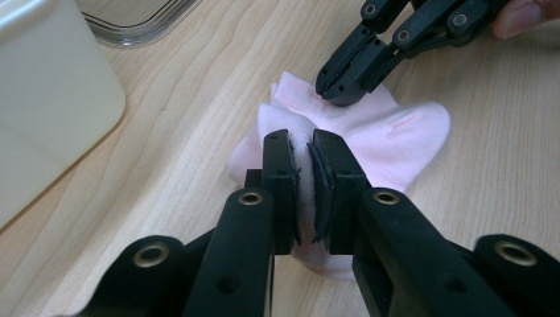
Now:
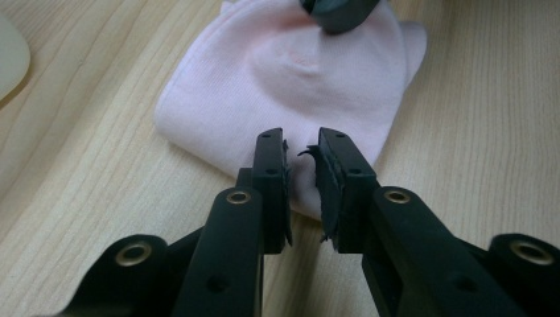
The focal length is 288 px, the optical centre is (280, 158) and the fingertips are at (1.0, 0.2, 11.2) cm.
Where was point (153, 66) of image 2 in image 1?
[220, 116]
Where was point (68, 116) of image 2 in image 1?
[152, 153]
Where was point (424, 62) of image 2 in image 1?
[448, 138]
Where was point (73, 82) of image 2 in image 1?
[156, 124]
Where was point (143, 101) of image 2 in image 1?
[211, 146]
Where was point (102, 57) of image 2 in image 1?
[179, 104]
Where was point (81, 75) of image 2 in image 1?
[162, 119]
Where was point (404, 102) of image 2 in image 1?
[427, 166]
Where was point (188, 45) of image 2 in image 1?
[248, 104]
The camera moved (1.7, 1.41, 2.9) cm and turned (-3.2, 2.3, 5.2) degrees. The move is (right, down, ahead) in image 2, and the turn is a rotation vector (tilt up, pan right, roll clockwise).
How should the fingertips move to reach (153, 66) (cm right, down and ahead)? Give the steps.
In image 1: (220, 116)
Lens distortion: small
Corrected for the turn = (220, 116) rotated by (3.2, -2.3, -5.2) degrees = (203, 105)
Shift in x = 203 - 153 = 50 px
Pixels from centre = 203 - 280 = -77 px
Depth = (focal length * move right - pixels from centre * move ahead) / shift = (288 * 1.7 - (-77) * 2.9) / 50 = (489.6 - (-223.3)) / 50 = 712.9 / 50 = 14.3 cm
Right of the camera = (x - centre x) * depth / focal length = (153 - 280) * 14.3 / 288 = -6.3 cm
Down from the camera = (y - centre y) * depth / focal length = (66 - 158) * 14.3 / 288 = -4.6 cm
From the fingertips = (right, down, depth) - fingertips = (-6.3, -4.6, 14.3) - (1.0, 0.2, 11.2) = (-7.3, -4.8, 3.1) cm
Between the fingers? no
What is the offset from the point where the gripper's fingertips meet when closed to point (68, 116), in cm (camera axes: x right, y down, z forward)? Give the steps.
In image 1: (152, 153)
Lens distortion: small
Corrected for the turn = (152, 153) rotated by (3.2, -2.3, -5.2) degrees = (137, 149)
Shift in x = 137 - 68 = 69 px
Pixels from centre = 137 - 280 = -143 px
Depth = (focal length * move right - pixels from centre * move ahead) / shift = (288 * 1.7 - (-143) * 2.9) / 69 = (489.6 - (-414.7)) / 69 = 904.3 / 69 = 13.1 cm
Right of the camera ≈ -9.8 cm
Down from the camera ≈ -1.9 cm
From the fingertips = (right, down, depth) - fingertips = (-9.8, -1.9, 13.1) - (1.0, 0.2, 11.2) = (-10.8, -2.1, 1.9) cm
Between the fingers? no
